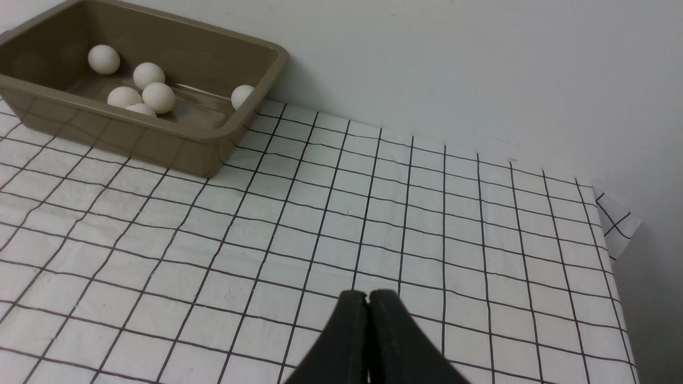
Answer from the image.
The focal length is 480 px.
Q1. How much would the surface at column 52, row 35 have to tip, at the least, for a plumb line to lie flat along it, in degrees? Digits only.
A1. 9

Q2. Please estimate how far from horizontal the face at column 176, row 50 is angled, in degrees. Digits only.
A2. 86

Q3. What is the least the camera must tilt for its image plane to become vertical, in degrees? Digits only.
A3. 43

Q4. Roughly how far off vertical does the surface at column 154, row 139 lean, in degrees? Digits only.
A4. 17

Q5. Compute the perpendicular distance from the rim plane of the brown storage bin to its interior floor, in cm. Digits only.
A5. 8.7

